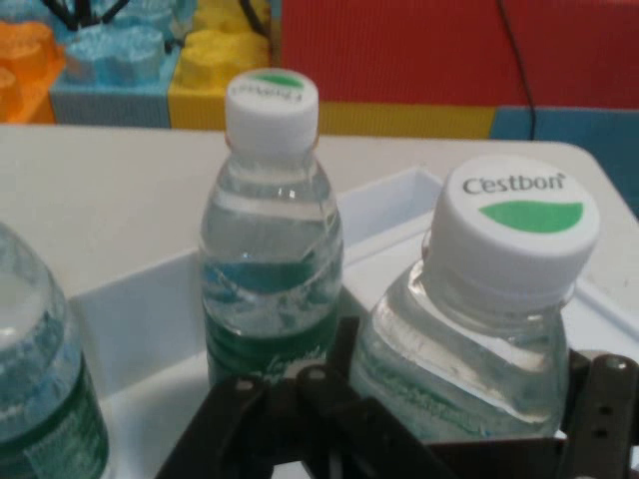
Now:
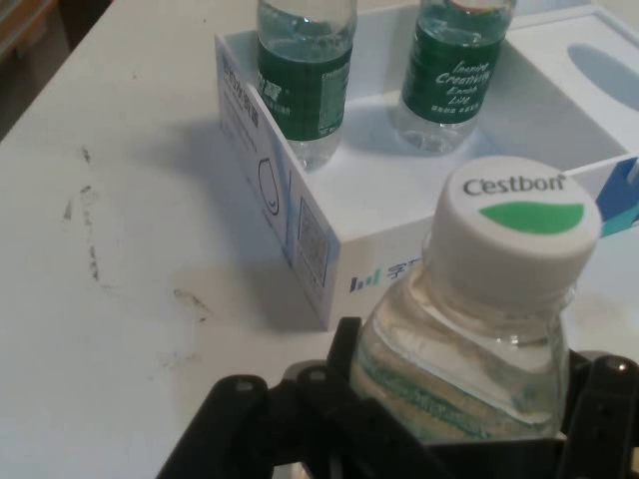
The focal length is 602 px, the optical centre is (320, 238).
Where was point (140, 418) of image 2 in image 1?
out of view
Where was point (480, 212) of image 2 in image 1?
moved
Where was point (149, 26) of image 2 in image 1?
out of view
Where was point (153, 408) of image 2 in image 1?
out of view
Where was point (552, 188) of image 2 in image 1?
moved
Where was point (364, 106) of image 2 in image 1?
[171, 381]
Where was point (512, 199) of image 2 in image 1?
moved
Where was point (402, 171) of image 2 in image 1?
out of view
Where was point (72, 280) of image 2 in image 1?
out of view
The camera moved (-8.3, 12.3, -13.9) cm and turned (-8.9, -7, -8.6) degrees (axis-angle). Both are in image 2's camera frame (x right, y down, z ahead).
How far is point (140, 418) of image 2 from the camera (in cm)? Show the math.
Same point in image 1: out of view, so can't triangulate
Depth by eye ≈ 30.2 cm
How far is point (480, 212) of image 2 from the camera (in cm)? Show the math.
Same point in image 1: it moved, so can't triangulate
Depth by eye ≈ 13.1 cm
